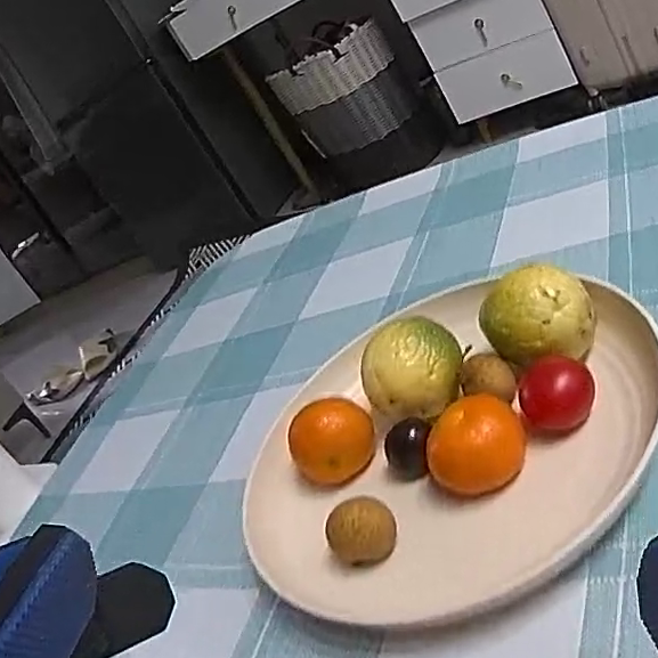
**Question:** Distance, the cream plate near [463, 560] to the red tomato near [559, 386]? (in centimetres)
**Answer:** 8.7 centimetres

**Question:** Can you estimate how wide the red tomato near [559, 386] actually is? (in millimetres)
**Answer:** 34 millimetres

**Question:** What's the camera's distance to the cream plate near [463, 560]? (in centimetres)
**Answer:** 28.7 centimetres

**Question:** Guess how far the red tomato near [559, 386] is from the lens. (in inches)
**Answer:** 11.9 inches

